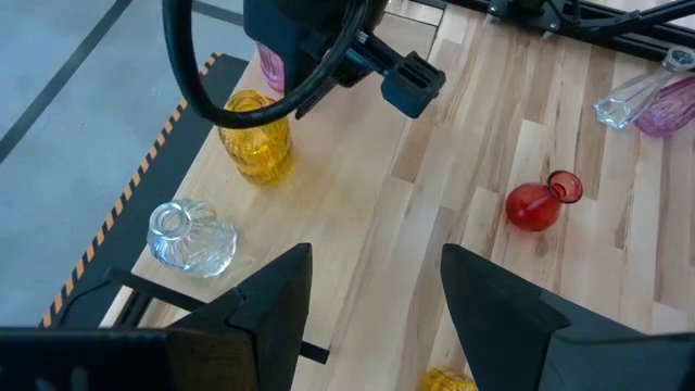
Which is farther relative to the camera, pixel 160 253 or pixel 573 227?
pixel 573 227

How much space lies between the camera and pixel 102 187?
1387mm

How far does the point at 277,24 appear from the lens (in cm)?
19.4

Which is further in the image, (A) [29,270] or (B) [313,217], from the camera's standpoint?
(A) [29,270]

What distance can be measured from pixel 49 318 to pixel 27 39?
4.395 feet

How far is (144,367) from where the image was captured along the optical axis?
0.115ft

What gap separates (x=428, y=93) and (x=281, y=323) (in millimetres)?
194

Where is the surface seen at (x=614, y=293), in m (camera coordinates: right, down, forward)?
(0.361, 0.130, 0.474)

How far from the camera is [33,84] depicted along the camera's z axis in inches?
61.19

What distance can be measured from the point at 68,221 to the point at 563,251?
5.309 ft

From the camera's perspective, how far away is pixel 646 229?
1.669ft

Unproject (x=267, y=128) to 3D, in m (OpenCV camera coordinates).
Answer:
(-0.069, -0.058, 0.294)

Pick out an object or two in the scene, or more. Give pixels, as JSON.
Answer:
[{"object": "clear vase", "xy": [191, 235]}]

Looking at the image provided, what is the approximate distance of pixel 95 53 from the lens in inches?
63.92

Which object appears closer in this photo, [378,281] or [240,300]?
[240,300]

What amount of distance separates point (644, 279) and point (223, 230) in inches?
21.84

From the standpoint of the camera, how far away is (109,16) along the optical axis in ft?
5.598

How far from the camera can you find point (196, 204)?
29.9 cm
